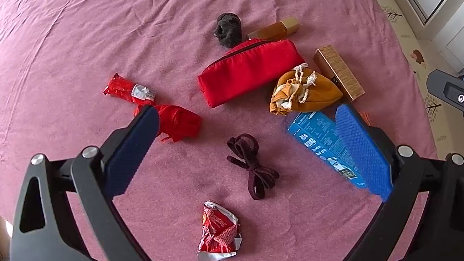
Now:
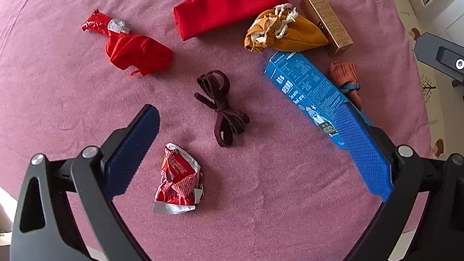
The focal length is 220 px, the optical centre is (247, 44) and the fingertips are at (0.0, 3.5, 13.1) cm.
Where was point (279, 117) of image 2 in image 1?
[304, 168]
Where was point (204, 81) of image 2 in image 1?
[236, 146]
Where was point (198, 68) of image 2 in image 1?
[226, 132]
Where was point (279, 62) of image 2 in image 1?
[302, 123]
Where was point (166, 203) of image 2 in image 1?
[209, 252]
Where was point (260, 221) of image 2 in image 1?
[293, 257]
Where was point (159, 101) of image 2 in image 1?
[192, 164]
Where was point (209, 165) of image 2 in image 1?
[245, 216]
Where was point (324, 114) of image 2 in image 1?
[344, 163]
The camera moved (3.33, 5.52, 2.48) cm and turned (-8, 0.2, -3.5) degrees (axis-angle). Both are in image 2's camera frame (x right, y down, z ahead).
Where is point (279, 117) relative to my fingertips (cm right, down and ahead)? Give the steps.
Match in image 1: (304, 168)
Lens distortion: too large to triangulate
Depth ≈ 30.9 cm
Right of the camera ≈ 4.7 cm
Down from the camera ≈ 10.7 cm
From the fingertips = (right, down, depth) − fingertips = (4.7, 10.7, 30.9) − (0.0, 3.5, 13.1) = (4.7, 7.2, 17.8) cm
Between the fingers? no
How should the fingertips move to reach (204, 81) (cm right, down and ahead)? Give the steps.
Match in image 1: (236, 146)
Lens distortion: too large to triangulate
Depth ≈ 29.2 cm
Right of the camera ≈ -5.9 cm
Down from the camera ≈ 5.0 cm
From the fingertips = (right, down, depth) − fingertips = (-5.9, 5.0, 29.2) − (0.0, 3.5, 13.1) = (-5.9, 1.5, 16.1) cm
Between the fingers? no
